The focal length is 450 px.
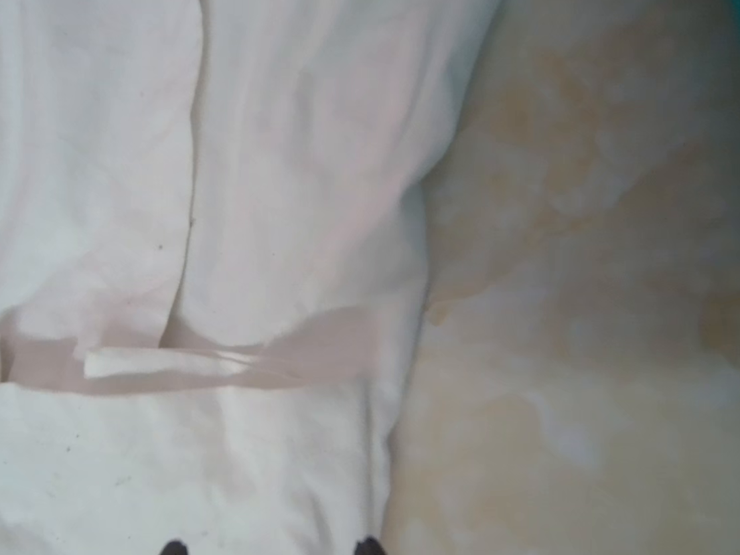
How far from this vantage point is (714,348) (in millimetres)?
155

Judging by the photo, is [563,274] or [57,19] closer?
[563,274]

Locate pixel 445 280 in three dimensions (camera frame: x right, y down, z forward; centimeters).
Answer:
(2.4, 0.2, 16.5)

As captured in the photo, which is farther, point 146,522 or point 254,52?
point 254,52

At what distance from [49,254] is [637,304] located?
22.9cm

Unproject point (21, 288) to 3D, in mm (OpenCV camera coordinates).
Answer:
(-166, 4, 184)

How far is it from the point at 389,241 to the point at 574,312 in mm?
61

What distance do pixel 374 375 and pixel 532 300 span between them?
0.06 metres

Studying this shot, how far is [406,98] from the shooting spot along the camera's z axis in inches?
6.69

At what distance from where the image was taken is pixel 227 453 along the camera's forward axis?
143 millimetres

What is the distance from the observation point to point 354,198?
0.17m

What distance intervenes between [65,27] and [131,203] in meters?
0.09

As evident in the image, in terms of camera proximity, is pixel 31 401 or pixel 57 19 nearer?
pixel 31 401

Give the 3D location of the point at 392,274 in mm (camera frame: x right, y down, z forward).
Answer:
(6, 0, 166)

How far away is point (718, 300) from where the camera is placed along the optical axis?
0.513 feet

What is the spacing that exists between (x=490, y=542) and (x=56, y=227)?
212 mm

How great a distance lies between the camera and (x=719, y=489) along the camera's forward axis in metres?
0.15

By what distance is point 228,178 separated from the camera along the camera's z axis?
17.5cm

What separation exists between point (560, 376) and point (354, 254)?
0.07 meters

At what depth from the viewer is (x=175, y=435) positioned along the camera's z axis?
0.478 feet

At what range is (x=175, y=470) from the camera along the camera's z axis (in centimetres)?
14.4
